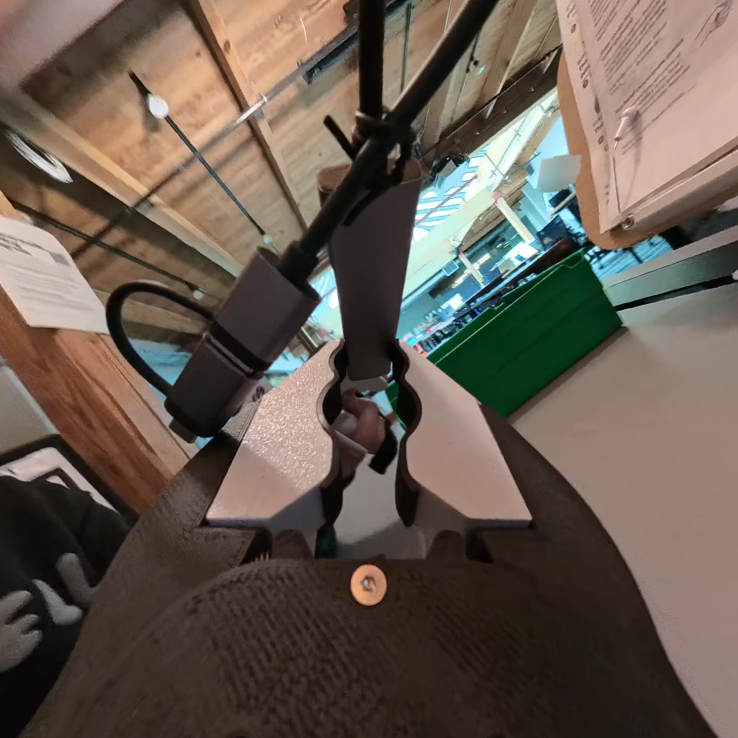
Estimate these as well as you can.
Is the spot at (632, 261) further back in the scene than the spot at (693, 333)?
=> Yes
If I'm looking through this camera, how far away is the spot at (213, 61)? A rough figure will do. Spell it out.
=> Two hundred thirty-one centimetres
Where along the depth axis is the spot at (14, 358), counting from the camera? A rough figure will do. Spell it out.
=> Eighty-one centimetres
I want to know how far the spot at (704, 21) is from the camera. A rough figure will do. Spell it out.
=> Twenty-one centimetres
